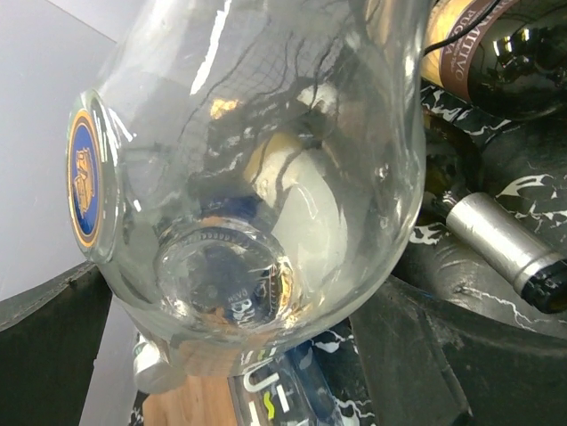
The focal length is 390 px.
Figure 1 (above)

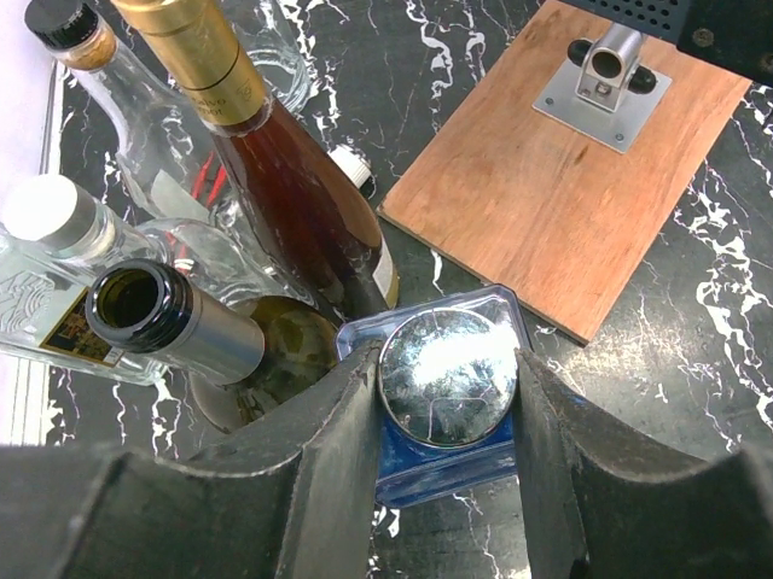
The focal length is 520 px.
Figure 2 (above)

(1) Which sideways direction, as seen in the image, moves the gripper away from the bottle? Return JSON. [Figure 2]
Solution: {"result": "right"}
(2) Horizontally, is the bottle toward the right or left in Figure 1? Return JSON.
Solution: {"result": "right"}
